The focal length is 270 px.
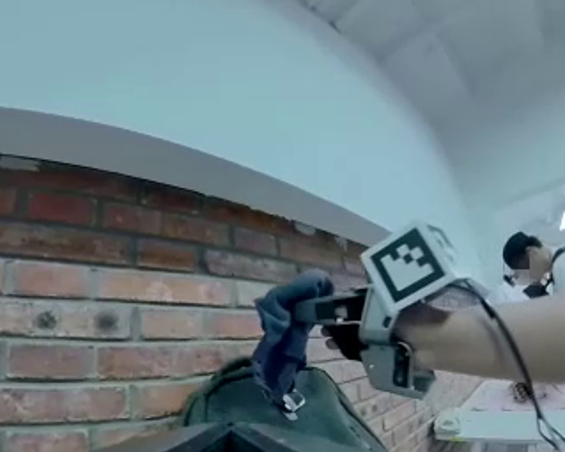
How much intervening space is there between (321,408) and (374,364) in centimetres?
16.9

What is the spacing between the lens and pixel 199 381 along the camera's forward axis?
0.348 metres

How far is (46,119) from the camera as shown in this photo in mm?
244

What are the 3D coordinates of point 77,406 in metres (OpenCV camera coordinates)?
(-0.258, 0.221, 0.219)

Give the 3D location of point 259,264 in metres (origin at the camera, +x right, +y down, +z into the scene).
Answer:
(-0.045, 0.078, 0.534)

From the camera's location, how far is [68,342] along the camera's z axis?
25.1cm

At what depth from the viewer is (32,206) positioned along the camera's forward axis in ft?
0.958

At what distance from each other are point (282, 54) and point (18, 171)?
26.02 inches

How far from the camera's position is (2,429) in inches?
5.59

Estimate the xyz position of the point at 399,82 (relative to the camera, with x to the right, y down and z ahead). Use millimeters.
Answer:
(902, -1110, 2006)

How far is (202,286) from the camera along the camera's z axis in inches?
16.88

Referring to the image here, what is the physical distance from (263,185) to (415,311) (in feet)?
1.006

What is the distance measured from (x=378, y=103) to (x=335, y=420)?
1157 mm

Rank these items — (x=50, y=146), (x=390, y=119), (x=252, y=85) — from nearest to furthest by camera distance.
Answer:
(x=50, y=146) < (x=252, y=85) < (x=390, y=119)

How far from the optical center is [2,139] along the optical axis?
0.773 feet

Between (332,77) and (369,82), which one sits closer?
(332,77)

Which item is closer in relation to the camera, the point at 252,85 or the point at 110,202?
the point at 110,202

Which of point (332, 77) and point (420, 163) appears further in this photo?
point (420, 163)

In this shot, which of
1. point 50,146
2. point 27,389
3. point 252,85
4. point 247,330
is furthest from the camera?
point 252,85

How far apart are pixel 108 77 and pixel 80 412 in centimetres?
45.6

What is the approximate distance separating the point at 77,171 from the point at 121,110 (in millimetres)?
149

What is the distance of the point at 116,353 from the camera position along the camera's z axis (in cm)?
28.7

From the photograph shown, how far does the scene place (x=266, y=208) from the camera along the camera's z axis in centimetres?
53.3
